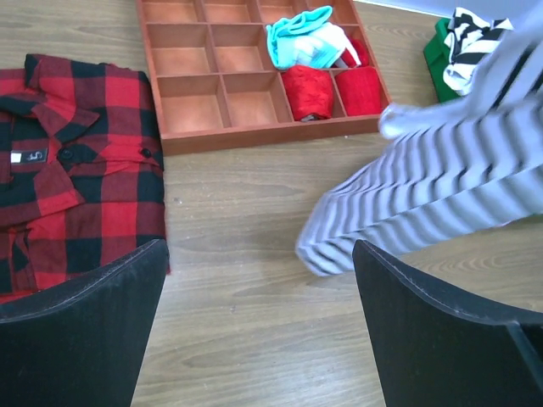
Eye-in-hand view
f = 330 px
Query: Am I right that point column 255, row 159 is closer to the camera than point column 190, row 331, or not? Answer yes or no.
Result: no
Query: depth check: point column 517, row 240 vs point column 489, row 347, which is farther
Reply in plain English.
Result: Point column 517, row 240 is farther.
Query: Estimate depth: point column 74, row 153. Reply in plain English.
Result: Depth: 0.375 metres.
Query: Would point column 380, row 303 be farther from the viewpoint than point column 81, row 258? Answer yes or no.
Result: no
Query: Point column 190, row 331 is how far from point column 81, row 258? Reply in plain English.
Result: It's about 0.146 metres.
